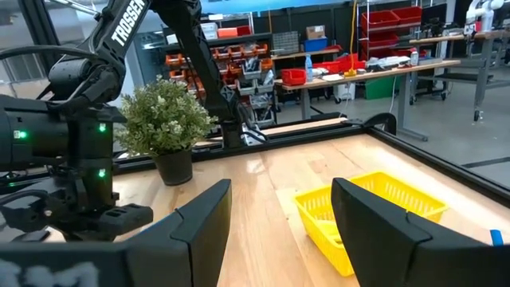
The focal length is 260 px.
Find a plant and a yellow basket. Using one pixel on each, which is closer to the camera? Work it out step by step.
Plant: at (170, 122), depth ≈ 46.8 cm
Yellow basket: at (378, 182), depth ≈ 38.1 cm
Comparison: 38.1 < 46.8
Closer: yellow basket
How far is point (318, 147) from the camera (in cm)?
66.2
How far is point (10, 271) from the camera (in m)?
0.036
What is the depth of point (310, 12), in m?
4.016
